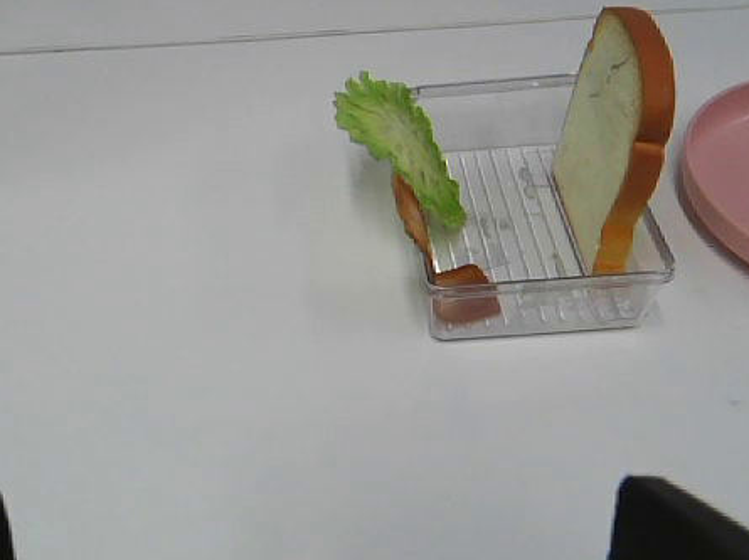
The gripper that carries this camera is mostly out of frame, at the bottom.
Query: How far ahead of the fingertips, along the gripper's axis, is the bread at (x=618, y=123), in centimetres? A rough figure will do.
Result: That'd be 35 centimetres.
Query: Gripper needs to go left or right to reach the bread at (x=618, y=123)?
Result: It's right for the bread at (x=618, y=123).
